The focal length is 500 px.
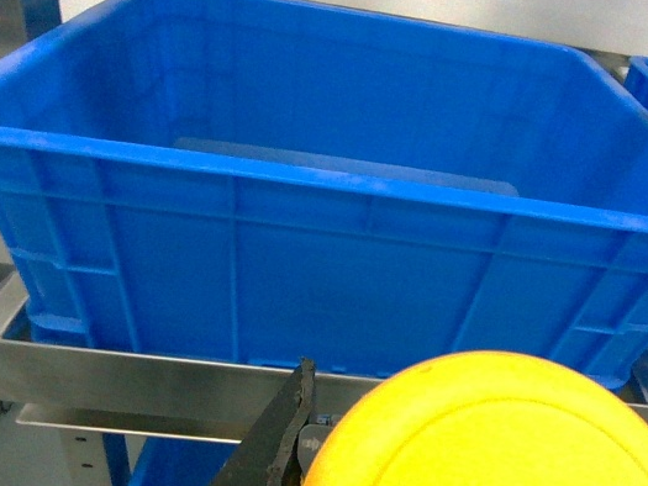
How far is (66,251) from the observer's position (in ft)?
0.900

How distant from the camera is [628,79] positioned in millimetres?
473

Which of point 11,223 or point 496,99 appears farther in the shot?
point 496,99

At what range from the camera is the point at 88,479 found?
1.999 feet

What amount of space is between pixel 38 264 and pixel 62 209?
5.2cm

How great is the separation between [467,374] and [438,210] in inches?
6.89

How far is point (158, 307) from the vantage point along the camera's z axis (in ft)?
0.979

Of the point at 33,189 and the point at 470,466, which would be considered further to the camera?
the point at 33,189

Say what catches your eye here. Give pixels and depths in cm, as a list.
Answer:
- blue box (324, 180): 22.9 cm
- yellow button (495, 470): 6.4 cm

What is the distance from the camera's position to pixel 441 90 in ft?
1.689

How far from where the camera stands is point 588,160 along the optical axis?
434 mm

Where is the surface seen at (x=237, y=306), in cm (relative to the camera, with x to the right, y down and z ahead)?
(-5.0, 3.8, 29.1)

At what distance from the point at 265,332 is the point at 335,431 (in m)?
0.237

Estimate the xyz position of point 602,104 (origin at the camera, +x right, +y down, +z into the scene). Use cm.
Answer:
(24.2, -12.1, 42.2)

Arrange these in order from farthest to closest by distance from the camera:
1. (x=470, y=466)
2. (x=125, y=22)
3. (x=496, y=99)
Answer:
(x=496, y=99) > (x=125, y=22) > (x=470, y=466)

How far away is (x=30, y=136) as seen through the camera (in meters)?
0.234

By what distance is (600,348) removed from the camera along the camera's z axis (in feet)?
0.983

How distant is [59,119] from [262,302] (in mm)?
181
